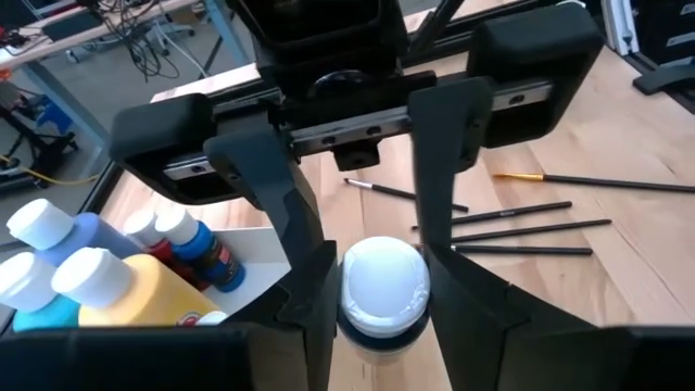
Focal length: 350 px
> Tell me the distance from the camera to the cap at column 381, row 285.
About 9.8 cm
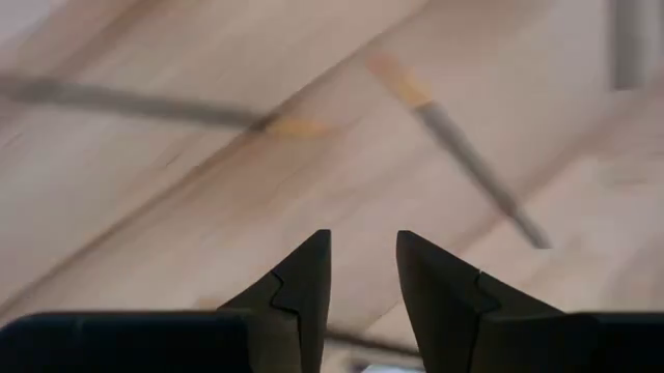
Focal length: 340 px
> Tell me the distance from the camera to the yellow-tipped brush at column 457, row 146.
About 20.2 cm
